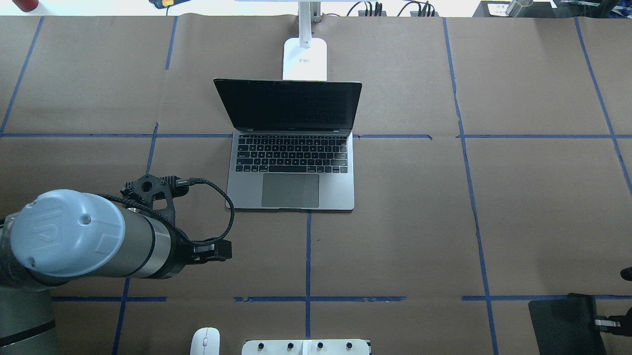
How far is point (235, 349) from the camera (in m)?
0.714
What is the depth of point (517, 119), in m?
0.922
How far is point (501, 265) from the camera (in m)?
0.789
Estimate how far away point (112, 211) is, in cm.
33.4
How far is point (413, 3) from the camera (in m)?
1.178
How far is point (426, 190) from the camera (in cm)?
85.1
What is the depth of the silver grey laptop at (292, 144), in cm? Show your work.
Endpoints: (231, 144), (353, 144)
Real span: about 31.2 cm
Span in the image = 353 - 231 = 122 px
Focal length: about 350 px
Distance = focal length * real span / span in the image = 350 * 31.2 / 122 = 89.5 cm
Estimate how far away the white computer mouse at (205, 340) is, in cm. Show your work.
Endpoints: (191, 340), (219, 340)
Real span: about 5.6 cm
Span in the image = 219 - 191 = 28 px
Distance = focal length * real span / span in the image = 350 * 5.6 / 28 = 70.0 cm
